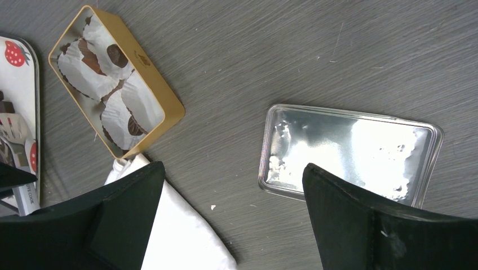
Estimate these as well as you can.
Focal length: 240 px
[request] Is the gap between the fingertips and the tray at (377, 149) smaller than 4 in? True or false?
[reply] false
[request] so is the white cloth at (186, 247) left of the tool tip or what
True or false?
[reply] true
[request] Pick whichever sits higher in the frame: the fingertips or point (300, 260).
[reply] the fingertips
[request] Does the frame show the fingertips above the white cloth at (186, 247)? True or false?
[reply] true
